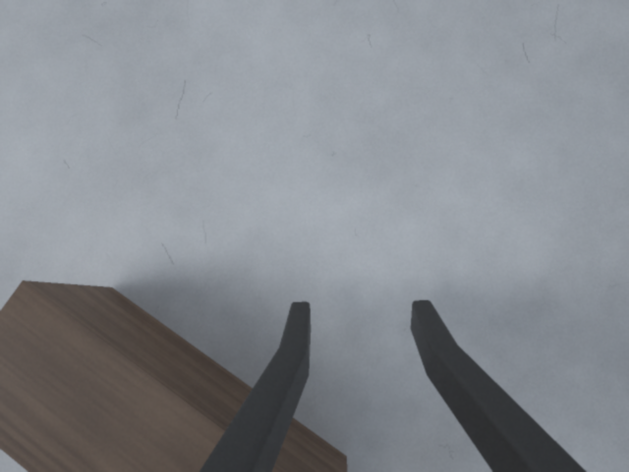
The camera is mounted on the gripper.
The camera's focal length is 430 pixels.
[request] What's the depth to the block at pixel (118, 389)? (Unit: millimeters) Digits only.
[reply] 126
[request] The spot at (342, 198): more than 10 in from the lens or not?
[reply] no
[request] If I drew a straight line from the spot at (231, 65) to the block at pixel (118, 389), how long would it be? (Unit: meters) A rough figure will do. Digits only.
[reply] 0.14
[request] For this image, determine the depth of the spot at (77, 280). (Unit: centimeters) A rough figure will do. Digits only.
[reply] 19
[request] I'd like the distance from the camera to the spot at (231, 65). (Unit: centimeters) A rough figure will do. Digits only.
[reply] 20
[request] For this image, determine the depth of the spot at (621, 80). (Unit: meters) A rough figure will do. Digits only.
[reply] 0.18
